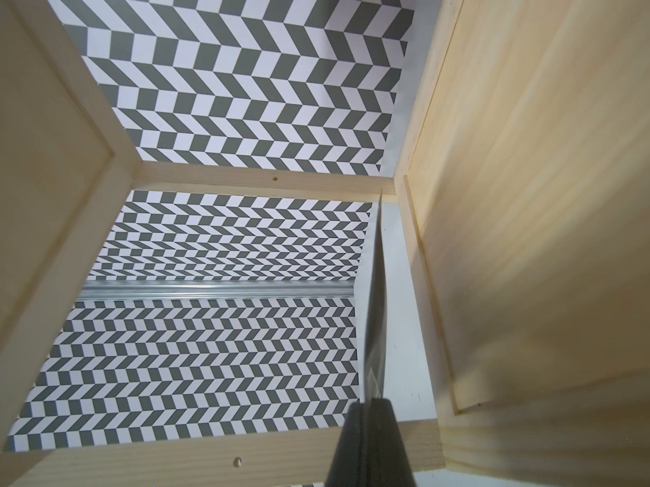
Under 43 cm from the camera, pixel [177, 313]?
(A) No
(B) Yes
Answer:
(A)
Camera-wise, pixel [227, 380] or pixel [527, 177], which is closer?
(A) pixel [527, 177]
(B) pixel [227, 380]
Answer:
(A)
Am I right that pixel [400, 211] is closer to the camera than pixel [536, 274], or not?
(A) No
(B) Yes
Answer:
(A)
Which is more close to camera, pixel [137, 96] or pixel [537, 40]?
(A) pixel [537, 40]
(B) pixel [137, 96]
Answer:
(A)
